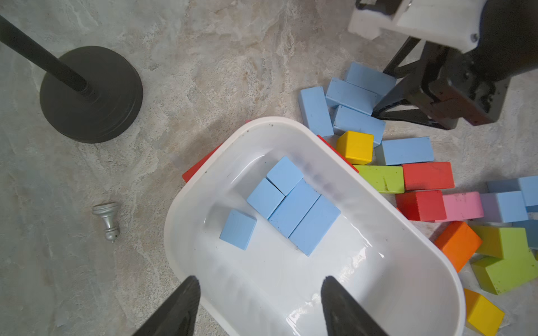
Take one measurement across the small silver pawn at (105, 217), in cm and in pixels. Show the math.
Physical size ≈ 3.8 cm
Edges: (104, 203), (107, 239)
Apparent size = sqrt((107 - 104)^2 + (239 - 203)^2) = 36 px
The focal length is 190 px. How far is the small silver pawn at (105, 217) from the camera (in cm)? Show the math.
Distance = focal length * physical size / apparent size = 190 * 3.8 / 36 = 20.1 cm
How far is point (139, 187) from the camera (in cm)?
21.8
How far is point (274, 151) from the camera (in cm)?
22.4
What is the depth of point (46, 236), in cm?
20.8
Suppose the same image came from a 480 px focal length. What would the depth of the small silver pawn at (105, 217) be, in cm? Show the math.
Distance = focal length * physical size / apparent size = 480 * 3.8 / 36 = 50.7 cm
